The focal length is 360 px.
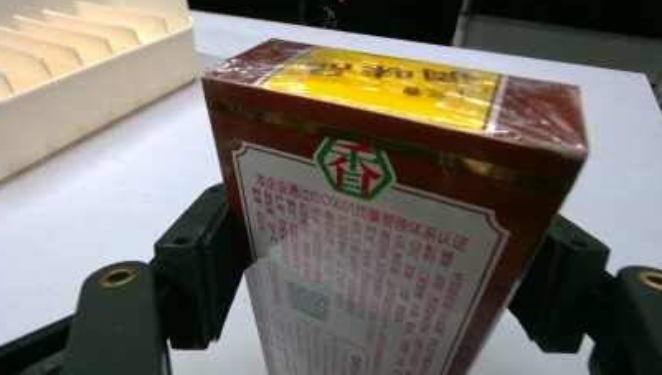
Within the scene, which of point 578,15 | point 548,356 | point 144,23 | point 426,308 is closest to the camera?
point 426,308

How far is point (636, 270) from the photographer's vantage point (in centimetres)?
6.3

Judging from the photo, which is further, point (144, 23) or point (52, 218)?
point (144, 23)

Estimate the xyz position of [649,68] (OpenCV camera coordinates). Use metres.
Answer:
(1.169, -0.437, 1.317)

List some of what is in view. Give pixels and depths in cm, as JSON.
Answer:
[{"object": "box", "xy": [377, 232], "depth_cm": 5.7}]

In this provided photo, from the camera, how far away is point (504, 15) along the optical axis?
1.478 metres

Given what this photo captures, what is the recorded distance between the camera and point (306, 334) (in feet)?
0.286

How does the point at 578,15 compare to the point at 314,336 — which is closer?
the point at 314,336

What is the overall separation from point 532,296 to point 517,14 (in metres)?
1.725

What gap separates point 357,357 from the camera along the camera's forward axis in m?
0.083

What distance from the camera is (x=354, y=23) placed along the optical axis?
6.242 feet

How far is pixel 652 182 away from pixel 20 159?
0.414m

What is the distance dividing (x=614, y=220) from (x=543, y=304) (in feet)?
0.601

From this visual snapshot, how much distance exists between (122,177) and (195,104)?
0.103 meters

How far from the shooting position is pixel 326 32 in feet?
1.528

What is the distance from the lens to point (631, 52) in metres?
1.317

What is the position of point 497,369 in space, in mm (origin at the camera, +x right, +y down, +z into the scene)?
(68, 74, 144)

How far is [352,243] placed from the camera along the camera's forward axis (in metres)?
0.061
